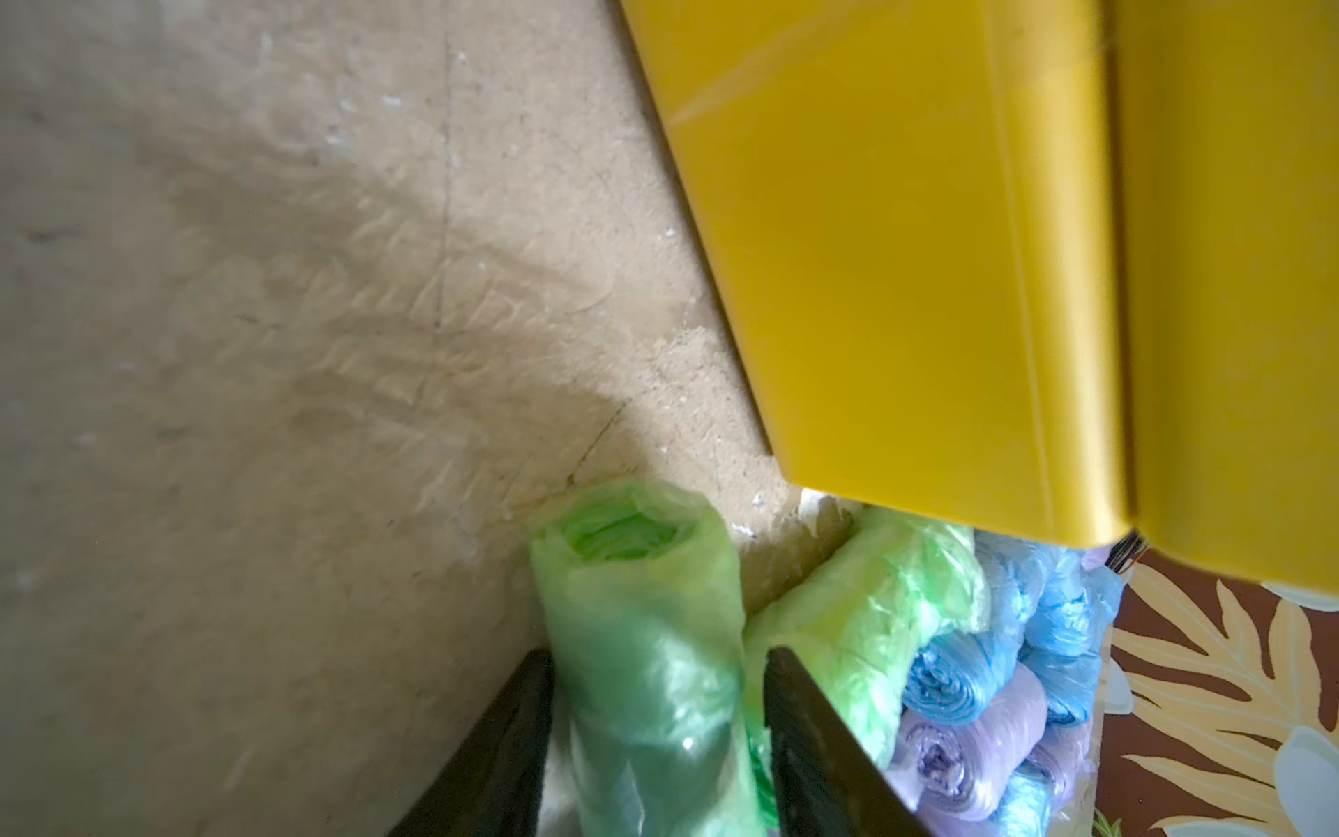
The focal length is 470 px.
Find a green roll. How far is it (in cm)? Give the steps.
Pixel: (621, 591)
Edges: (557, 672), (742, 652)
Apparent size = sqrt((742 - 557)**2 + (672 - 652)**2) = 186 px
Actual size ~ 3.5 cm
Depth = focal length * actual size / apparent size = 470 * 3.5 / 186 = 8.8 cm
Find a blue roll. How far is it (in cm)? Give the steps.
Pixel: (1067, 675)
Edges: (1054, 724), (1061, 655)
Apparent size = sqrt((1061 - 1054)**2 + (724 - 655)**2) = 69 px
Actual size ~ 3.7 cm
Depth = focal length * actual size / apparent size = 470 * 3.7 / 69 = 25.2 cm
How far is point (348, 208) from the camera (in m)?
0.07
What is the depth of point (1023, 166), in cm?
6.2
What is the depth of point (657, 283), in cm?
11.2
